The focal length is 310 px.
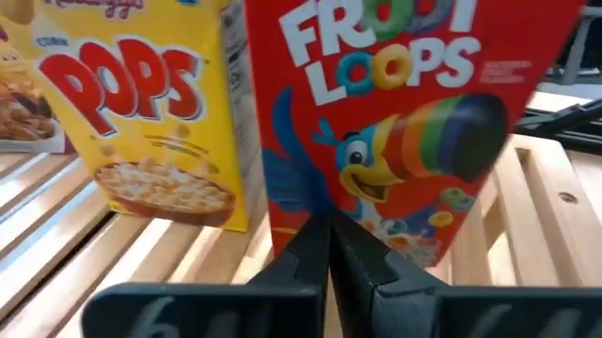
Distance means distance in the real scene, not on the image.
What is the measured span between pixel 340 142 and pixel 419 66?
0.03 meters

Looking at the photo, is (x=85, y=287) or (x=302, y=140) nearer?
(x=302, y=140)

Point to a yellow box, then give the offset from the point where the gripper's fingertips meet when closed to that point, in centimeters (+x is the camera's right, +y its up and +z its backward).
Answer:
(141,112), offset (-6.8, 4.1, 0.0)

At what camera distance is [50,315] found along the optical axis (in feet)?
0.39

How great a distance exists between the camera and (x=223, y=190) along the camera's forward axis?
130 millimetres

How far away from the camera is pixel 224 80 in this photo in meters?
0.10

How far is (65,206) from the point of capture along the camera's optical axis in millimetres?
160

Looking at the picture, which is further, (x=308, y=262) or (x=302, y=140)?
(x=302, y=140)

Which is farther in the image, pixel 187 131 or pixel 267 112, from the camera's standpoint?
pixel 187 131

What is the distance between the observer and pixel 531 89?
2.86 inches

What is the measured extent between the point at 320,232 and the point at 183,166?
0.225ft

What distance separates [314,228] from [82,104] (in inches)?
3.82

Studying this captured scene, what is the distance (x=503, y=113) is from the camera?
0.08m

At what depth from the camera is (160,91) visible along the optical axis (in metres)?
0.10

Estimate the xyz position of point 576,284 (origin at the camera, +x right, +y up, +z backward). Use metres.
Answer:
(0.115, -0.047, -0.127)

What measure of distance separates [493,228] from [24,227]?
0.761 feet

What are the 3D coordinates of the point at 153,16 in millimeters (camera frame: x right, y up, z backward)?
(-42, 44, -85)

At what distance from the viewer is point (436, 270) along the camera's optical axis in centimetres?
13.0
